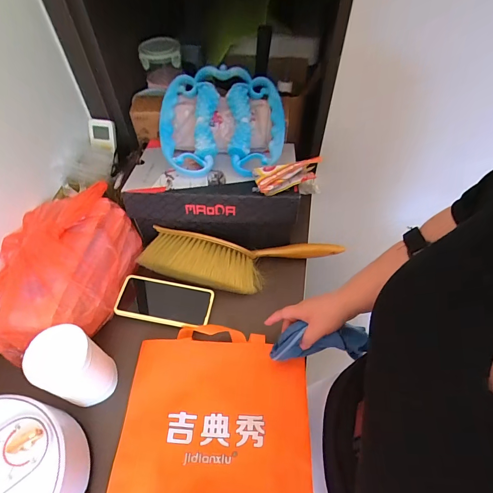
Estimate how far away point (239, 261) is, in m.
0.582
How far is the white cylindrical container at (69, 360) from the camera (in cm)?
46.3
